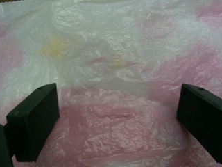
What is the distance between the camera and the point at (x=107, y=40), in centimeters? 13.4 cm, roughly.
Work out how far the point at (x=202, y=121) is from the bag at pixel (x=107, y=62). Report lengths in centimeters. approx 7.6 cm
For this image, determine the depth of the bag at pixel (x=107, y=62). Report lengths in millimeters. The bag at pixel (x=107, y=62) sits about 123 mm away.
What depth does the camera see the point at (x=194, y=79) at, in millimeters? Its depth is about 119 mm.
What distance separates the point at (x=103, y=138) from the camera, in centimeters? Around 9.5 cm.
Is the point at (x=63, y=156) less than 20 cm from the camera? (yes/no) Yes.
